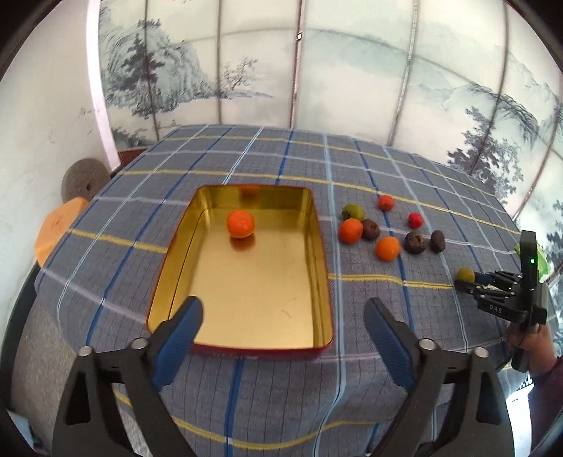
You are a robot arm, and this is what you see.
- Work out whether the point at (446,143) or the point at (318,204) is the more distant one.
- The point at (446,143).
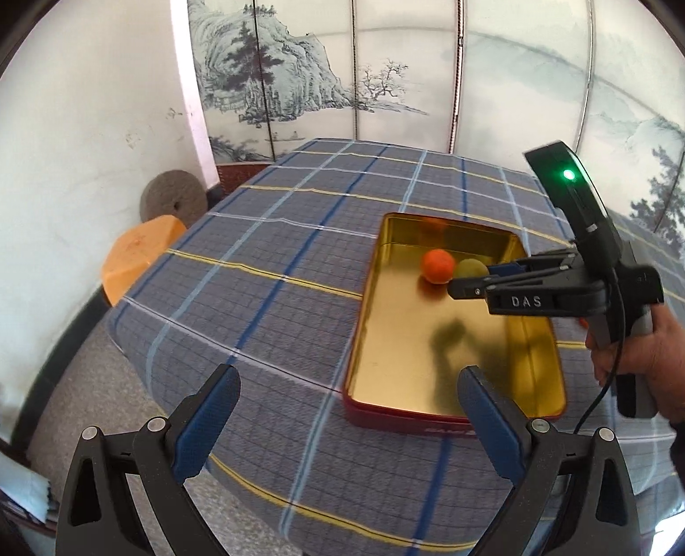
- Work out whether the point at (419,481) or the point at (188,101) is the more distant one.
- The point at (188,101).
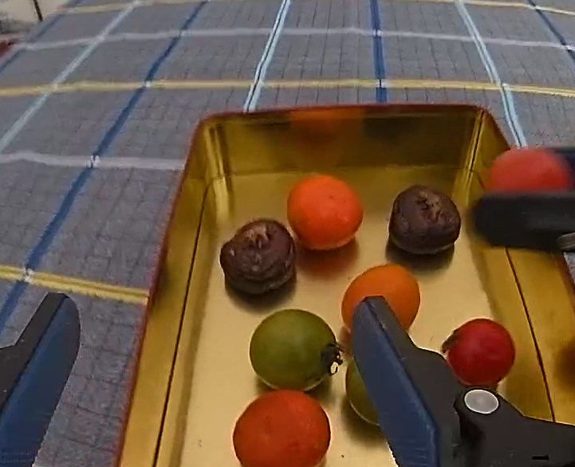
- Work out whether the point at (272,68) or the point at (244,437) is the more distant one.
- The point at (272,68).
